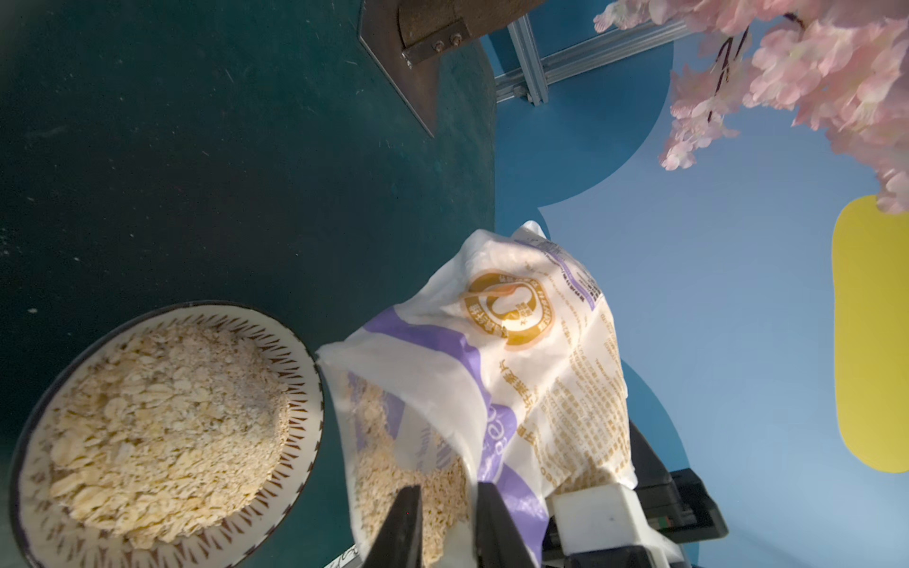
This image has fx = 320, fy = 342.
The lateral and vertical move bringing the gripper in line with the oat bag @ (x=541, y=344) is 3.9cm to the right and 1.4cm up.
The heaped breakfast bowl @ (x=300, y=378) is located 12.3cm from the end effector's fingertips.
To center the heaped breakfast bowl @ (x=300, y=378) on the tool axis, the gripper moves 8.5cm to the left and 2.9cm down.
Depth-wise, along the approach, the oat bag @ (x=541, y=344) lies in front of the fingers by 5.0cm.
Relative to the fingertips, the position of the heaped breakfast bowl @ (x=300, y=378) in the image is higher.
